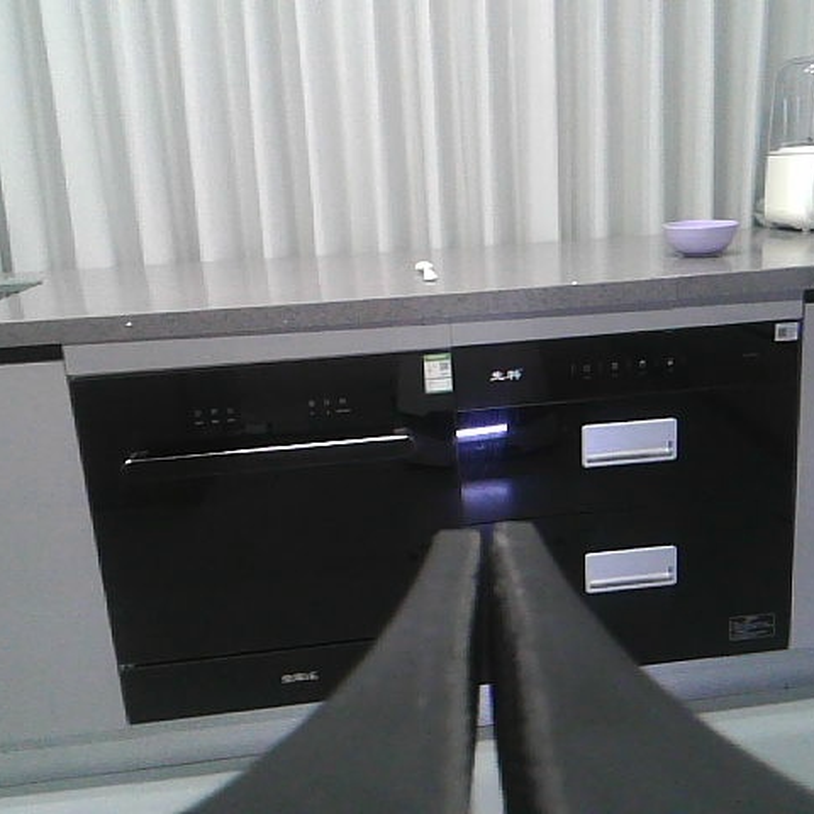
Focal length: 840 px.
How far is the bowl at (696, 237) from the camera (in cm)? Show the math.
True size ≈ 11.1 cm
Edge pixels: (667, 237), (731, 237)
Size in pixels = 731 - 667 = 64 px
Distance = focal length × true size / size in pixels = 840 × 11.1 / 64 = 145.7 cm
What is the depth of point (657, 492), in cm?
144.3
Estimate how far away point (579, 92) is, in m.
1.88
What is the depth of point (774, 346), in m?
1.40
